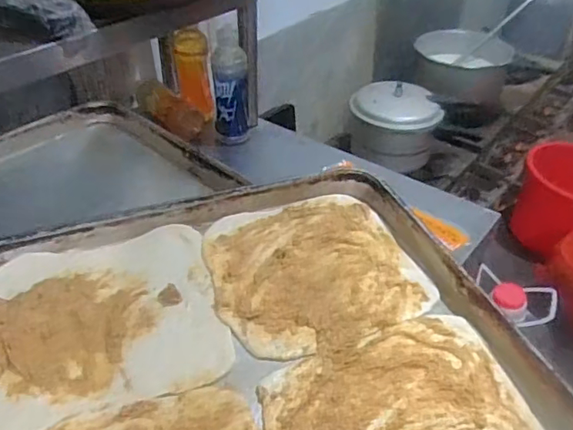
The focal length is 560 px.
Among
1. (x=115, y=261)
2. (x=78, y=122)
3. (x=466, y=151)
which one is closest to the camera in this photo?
(x=115, y=261)

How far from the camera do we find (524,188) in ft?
7.067

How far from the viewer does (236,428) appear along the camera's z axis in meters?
0.385

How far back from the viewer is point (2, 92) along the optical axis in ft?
3.332

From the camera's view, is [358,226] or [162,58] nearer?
[358,226]

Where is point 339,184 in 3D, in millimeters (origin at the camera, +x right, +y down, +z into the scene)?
(56, -33, 594)

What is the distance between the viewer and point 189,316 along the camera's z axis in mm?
466

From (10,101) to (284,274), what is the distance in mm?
778

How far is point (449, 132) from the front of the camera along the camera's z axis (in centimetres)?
181.9

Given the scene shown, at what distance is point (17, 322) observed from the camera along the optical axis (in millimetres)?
437

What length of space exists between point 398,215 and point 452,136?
1.355 m

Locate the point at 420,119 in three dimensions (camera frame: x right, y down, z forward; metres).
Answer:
(0.406, -0.290, 1.682)

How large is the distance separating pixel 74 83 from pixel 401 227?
33.33 inches

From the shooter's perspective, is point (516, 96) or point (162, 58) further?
point (516, 96)

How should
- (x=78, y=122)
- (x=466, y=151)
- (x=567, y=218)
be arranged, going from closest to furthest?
(x=78, y=122) < (x=466, y=151) < (x=567, y=218)

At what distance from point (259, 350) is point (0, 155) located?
477 millimetres

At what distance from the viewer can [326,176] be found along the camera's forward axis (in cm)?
59.7

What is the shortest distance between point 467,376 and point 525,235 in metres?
1.987

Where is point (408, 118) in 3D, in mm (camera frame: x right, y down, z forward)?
(370, -293, 1684)

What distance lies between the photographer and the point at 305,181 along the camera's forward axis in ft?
1.948

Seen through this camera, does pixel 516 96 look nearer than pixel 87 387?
No

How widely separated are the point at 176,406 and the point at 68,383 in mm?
84

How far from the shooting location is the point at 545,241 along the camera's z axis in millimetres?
2191
